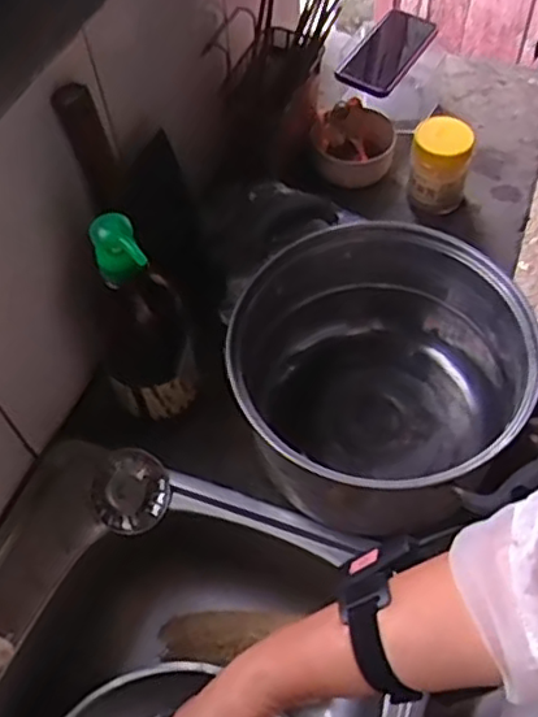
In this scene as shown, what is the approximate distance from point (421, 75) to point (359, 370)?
0.590 meters

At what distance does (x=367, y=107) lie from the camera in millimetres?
1010

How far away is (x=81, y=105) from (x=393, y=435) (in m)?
0.437

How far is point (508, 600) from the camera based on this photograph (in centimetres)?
40.0

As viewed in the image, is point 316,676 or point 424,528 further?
point 424,528

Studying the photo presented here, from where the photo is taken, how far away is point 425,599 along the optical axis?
43.4cm

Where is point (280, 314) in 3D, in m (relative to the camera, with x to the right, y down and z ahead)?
(0.013, -0.047, 0.792)

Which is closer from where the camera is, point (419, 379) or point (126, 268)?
point (126, 268)

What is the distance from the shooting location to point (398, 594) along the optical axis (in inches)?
18.19

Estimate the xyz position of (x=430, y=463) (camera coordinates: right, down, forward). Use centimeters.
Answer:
(16.8, 10.8, 75.6)

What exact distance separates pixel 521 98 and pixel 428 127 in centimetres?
29.3

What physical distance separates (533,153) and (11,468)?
0.804 m

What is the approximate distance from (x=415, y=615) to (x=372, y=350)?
413 millimetres

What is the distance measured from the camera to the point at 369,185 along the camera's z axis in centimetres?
95.7

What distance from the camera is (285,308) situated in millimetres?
792

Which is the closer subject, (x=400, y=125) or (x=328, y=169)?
(x=328, y=169)

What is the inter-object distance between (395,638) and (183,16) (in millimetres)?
758

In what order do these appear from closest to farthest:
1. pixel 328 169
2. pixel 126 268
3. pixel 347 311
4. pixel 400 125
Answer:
1. pixel 126 268
2. pixel 347 311
3. pixel 328 169
4. pixel 400 125

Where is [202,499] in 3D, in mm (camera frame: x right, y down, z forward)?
(-65, 138, 731)

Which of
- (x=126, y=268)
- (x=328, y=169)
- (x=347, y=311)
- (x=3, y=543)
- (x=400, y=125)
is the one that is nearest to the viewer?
(x=126, y=268)

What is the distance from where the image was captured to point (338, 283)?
77.5 cm

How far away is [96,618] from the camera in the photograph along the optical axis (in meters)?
0.768

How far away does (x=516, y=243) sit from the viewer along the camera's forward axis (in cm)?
94.7
